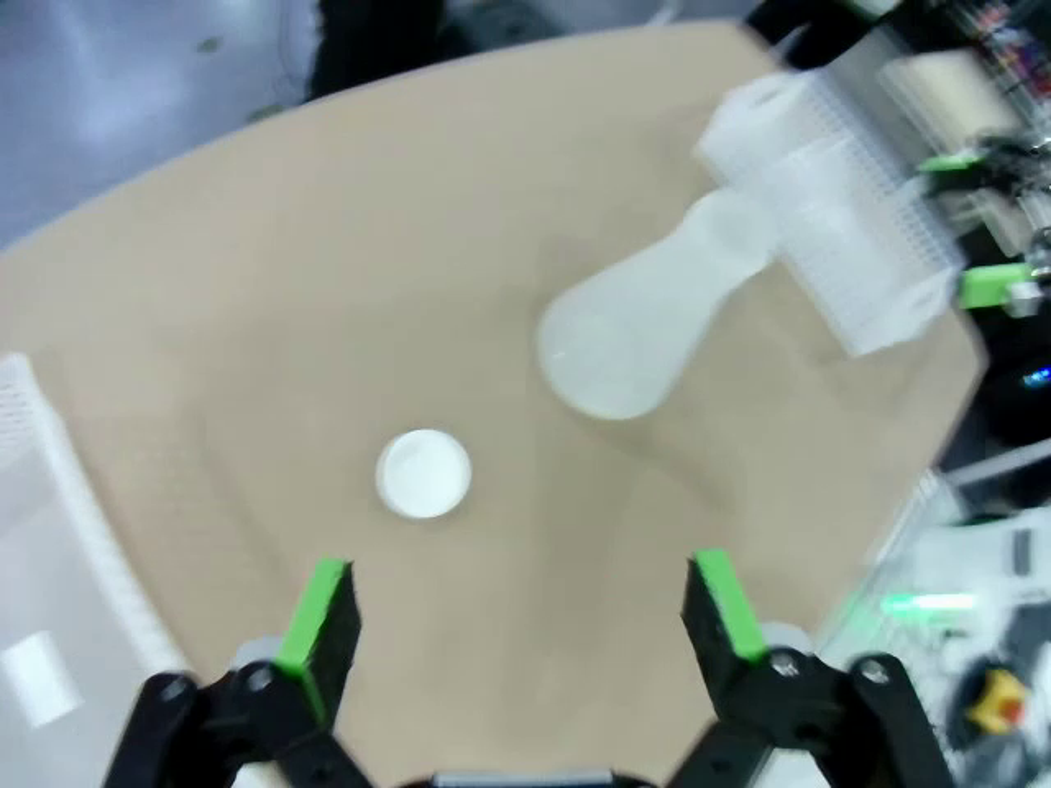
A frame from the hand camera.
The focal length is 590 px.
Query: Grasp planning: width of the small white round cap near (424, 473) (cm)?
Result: 5.8
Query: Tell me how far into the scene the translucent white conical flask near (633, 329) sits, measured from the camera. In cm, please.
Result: 38.7
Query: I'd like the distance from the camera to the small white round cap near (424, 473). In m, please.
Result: 0.356
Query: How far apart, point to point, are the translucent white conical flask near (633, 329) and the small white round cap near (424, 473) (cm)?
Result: 16.4
